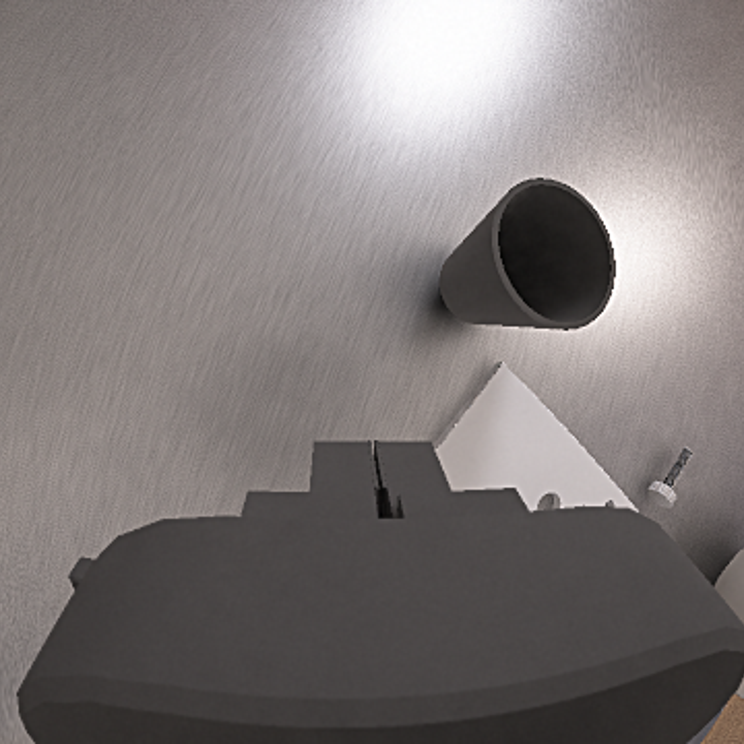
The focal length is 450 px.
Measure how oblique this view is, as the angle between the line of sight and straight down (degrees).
13
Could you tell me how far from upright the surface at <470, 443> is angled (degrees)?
90
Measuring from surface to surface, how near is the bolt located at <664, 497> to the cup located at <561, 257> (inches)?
7.0
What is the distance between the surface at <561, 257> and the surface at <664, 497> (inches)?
7.9
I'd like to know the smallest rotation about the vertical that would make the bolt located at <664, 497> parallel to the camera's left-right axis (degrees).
45
